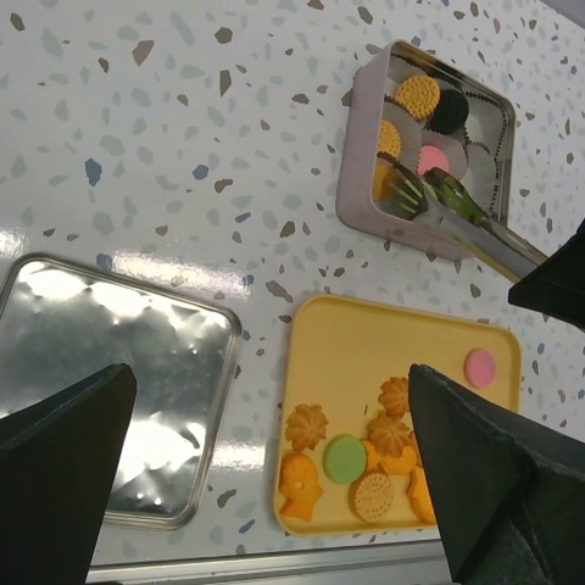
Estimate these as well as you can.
Query: Nudging the patterned round biscuit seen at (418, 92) so it sits further from the image's vertical centre line means moving it which way, left or right?
A: left
B: right
Result: B
Query: Would a gripper starting at the right edge of the image have less or more risk of hitting the patterned round biscuit than one at the left edge?
A: more
B: less
Result: A
